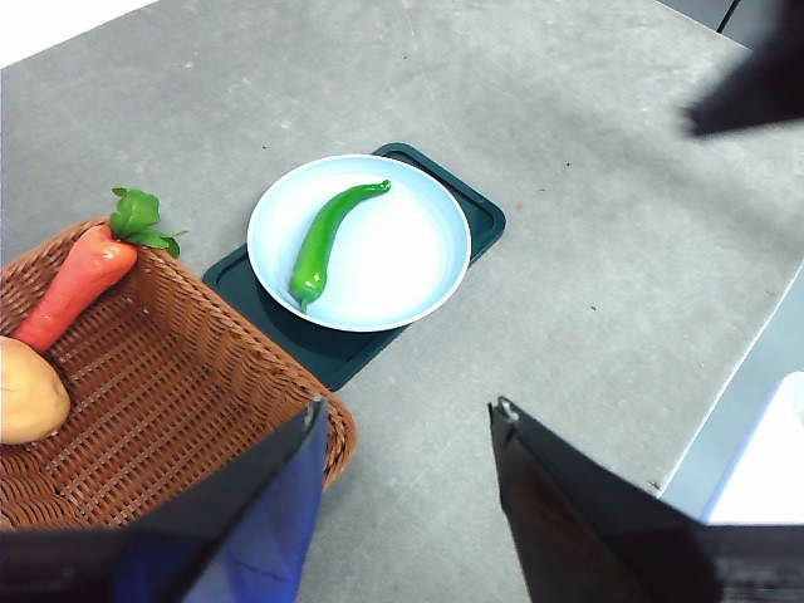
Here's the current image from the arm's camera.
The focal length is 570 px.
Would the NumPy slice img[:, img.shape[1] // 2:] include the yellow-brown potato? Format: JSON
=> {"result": "no"}
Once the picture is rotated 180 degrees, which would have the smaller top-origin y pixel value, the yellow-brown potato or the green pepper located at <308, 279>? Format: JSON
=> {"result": "the yellow-brown potato"}
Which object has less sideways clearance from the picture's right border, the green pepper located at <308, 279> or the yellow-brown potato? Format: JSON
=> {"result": "the green pepper"}
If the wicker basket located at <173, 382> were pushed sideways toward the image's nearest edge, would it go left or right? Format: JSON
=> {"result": "left"}
